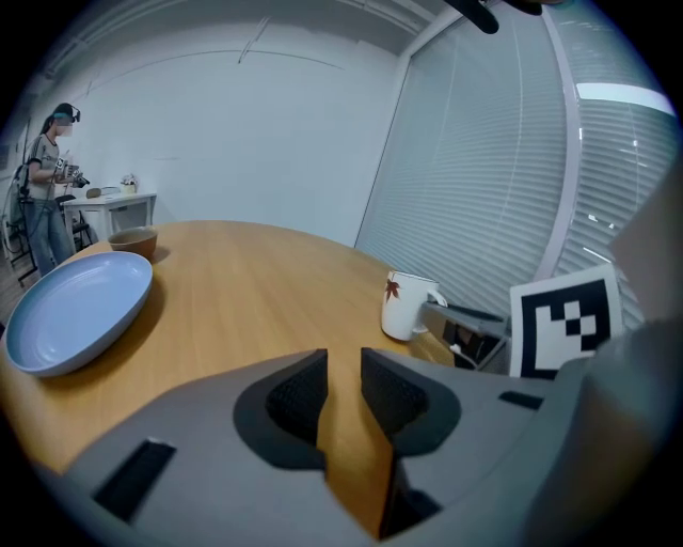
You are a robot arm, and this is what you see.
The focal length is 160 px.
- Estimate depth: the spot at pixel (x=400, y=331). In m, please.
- The camera is 0.210 m from the spot at pixel (x=400, y=331).
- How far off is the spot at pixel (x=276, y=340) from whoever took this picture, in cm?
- The spot at pixel (x=276, y=340) sits about 17.1 cm away.
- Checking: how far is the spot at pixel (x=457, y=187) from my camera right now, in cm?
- It's about 45.6 cm away.
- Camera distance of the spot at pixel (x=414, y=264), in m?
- 0.633 m from the camera.
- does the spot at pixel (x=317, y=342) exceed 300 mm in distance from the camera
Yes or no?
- no
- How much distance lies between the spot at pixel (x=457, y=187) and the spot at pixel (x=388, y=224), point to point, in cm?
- The distance is about 42.3 cm.
